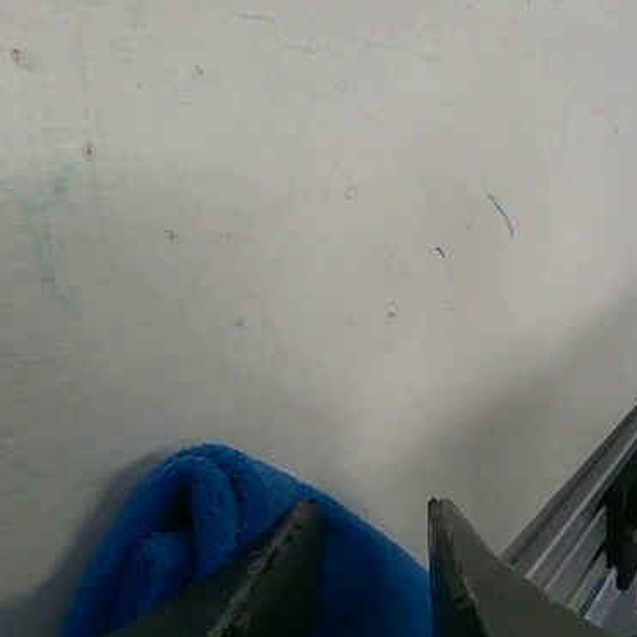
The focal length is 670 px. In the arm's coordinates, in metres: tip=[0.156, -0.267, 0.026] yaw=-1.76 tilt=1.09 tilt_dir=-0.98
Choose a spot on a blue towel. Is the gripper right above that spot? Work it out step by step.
Blue towel: at (210, 498)
Spot straight below the gripper: (352, 505)
Offset right in the image ≈ -0.038 m
Offset up in the image ≈ 0.011 m
Image right, in the arm's axes = (cos(yaw), sin(yaw)) = (cos(-1.76), sin(-1.76)) = (-0.188, -0.982)
Image up, in the arm's axes = (-sin(yaw), cos(yaw)) = (0.982, -0.188)
Move = offset right * image right + offset up * image up = -0.038 * (-0.188, -0.982) + 0.011 * (0.982, -0.188) = (0.018, 0.035) m
Target = tip + move = (0.156, -0.267) + (0.018, 0.035) = (0.174, -0.232) m
Distance to move = sqrt(0.018^2 + 0.035^2) = 0.039 m
Lined up (within 0.02 m)? 0.039 >= 0.02, so no
